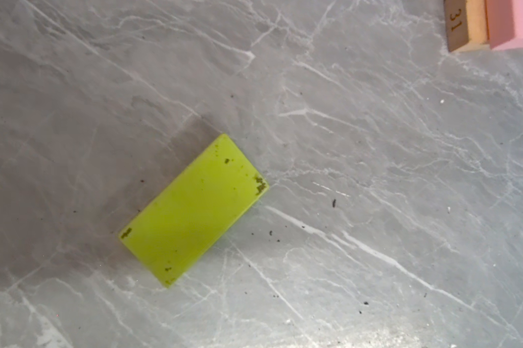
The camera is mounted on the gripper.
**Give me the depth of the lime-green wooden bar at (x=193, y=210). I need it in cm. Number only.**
14.4

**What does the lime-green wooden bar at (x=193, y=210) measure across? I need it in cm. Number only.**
3.0

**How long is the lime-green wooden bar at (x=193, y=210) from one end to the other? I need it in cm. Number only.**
6.0

